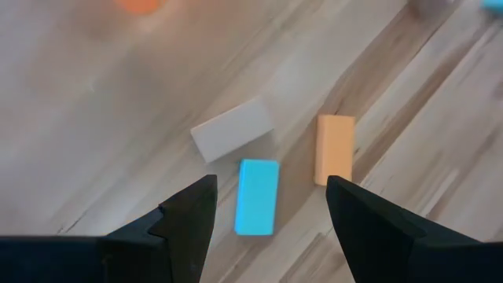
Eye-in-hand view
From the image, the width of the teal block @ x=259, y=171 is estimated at 3 centimetres.
